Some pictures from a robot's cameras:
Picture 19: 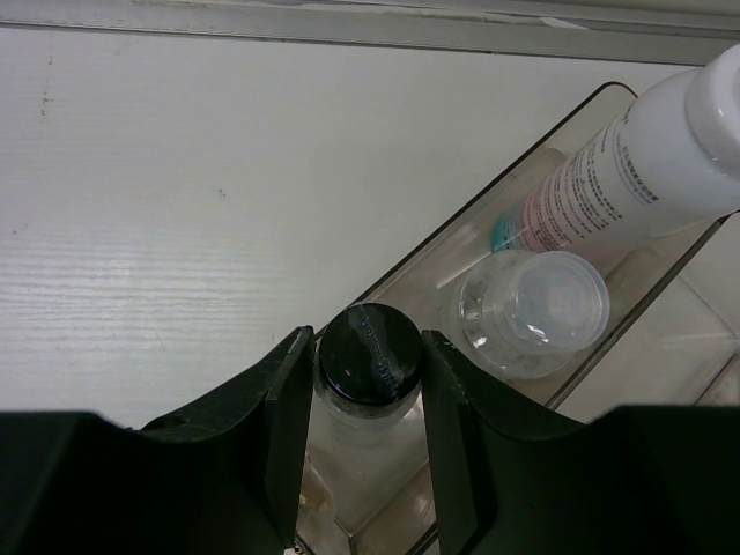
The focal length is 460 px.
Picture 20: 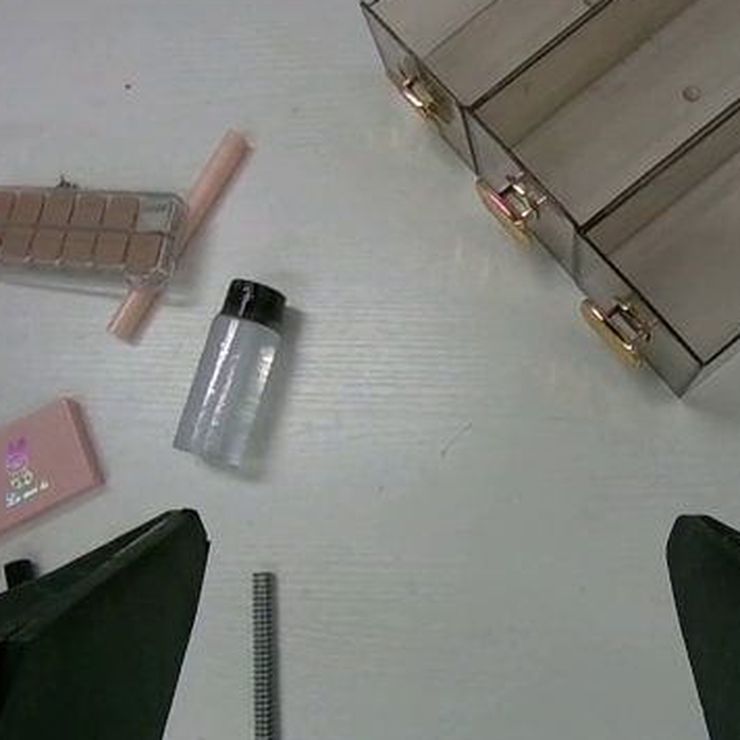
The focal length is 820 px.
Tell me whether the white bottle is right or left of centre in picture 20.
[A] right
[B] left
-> B
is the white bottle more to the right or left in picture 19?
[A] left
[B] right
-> B
